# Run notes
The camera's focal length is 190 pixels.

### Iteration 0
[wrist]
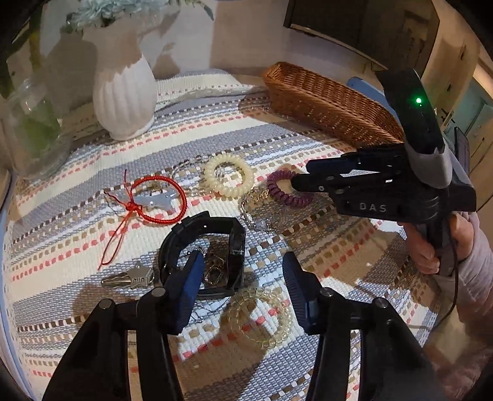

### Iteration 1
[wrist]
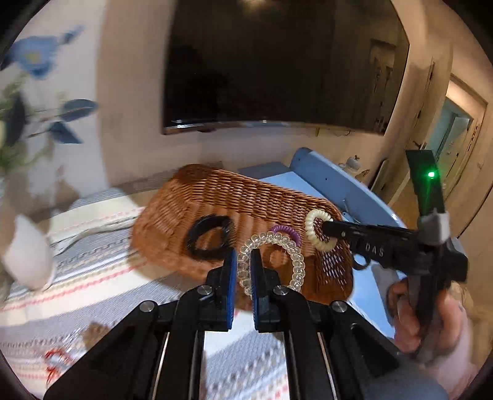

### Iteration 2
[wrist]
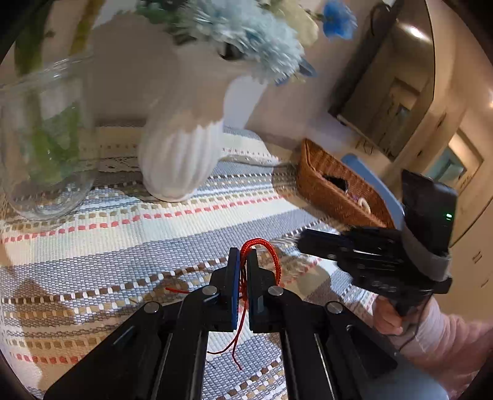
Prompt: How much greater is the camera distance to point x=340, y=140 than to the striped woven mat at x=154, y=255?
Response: 44.0 cm

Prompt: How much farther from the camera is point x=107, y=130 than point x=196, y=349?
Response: 14.9 cm

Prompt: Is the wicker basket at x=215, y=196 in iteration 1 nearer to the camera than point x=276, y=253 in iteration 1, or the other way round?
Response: Point x=276, y=253 in iteration 1

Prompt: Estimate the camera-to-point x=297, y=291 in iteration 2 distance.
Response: 20.8 cm

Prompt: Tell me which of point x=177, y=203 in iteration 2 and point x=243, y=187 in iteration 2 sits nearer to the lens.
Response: Point x=177, y=203 in iteration 2

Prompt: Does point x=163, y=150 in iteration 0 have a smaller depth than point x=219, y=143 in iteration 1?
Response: Yes

